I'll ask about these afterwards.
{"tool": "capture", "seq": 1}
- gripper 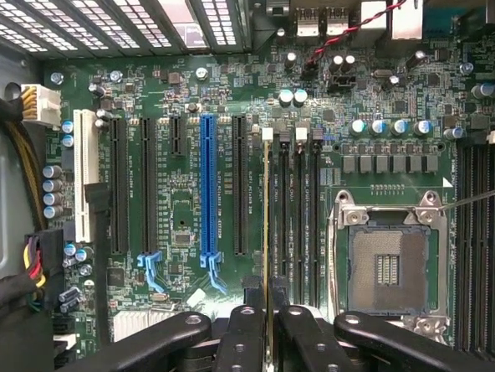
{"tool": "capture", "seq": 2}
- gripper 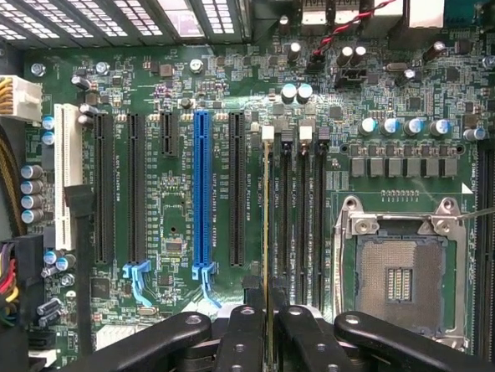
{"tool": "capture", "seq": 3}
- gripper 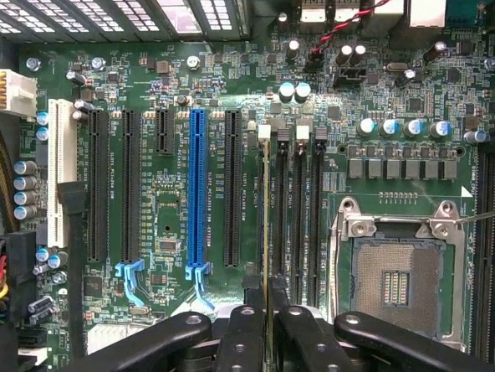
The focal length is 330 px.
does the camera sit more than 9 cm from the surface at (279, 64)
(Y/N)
Y.
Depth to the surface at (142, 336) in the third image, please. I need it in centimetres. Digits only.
8.9
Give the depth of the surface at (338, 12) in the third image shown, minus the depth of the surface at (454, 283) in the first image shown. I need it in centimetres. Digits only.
-3.7
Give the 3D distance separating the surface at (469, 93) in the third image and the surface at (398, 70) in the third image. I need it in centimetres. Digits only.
4.3
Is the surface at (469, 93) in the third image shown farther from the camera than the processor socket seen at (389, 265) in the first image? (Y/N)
N.
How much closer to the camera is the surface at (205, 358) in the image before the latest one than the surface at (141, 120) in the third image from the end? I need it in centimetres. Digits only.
12.0
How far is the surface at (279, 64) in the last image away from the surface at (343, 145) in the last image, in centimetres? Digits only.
6.0
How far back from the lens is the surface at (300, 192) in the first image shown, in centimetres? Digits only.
21.6
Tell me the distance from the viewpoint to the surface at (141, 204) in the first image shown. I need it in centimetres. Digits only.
21.7
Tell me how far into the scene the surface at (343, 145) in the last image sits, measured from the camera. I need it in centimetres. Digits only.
19.2
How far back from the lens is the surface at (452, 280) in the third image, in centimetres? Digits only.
18.8
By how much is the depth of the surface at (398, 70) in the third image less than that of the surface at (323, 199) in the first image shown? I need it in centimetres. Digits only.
3.0
